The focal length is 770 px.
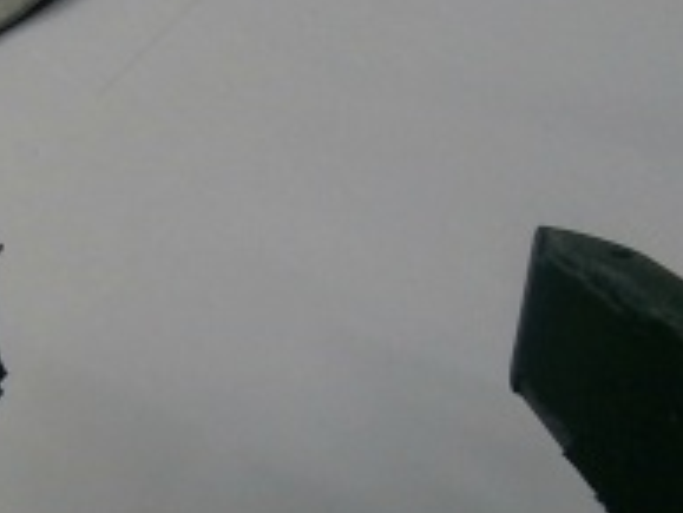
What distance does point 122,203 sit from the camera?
194 mm

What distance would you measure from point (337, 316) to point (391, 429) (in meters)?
0.030

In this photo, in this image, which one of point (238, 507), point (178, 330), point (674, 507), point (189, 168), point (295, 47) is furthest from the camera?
point (295, 47)

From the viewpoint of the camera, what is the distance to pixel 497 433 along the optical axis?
15.3 centimetres

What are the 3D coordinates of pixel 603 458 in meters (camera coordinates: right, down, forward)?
(0.029, 0.023, 0.095)

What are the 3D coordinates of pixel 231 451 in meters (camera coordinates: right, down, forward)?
(-0.021, 0.037, 0.146)

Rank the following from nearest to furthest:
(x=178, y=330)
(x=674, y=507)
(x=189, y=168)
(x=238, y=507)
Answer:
(x=674, y=507)
(x=238, y=507)
(x=178, y=330)
(x=189, y=168)

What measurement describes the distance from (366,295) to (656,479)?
0.308 feet

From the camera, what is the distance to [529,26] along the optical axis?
0.258 meters

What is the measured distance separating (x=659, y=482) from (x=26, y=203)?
0.530 feet

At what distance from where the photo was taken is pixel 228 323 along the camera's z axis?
0.168 meters

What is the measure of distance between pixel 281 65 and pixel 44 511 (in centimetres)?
15.5

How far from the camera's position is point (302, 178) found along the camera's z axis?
203mm

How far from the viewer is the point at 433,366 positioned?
0.163 m

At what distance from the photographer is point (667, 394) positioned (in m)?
0.085

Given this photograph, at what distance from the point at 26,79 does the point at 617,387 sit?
20.6cm

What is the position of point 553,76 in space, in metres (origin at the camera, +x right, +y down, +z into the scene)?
(0.060, -0.053, 0.239)

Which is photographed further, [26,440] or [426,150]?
[426,150]

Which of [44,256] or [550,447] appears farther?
[44,256]

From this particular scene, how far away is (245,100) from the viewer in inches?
8.96

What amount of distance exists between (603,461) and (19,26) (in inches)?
9.51

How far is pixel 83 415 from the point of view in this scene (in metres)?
0.149

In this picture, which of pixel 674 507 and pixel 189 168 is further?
pixel 189 168
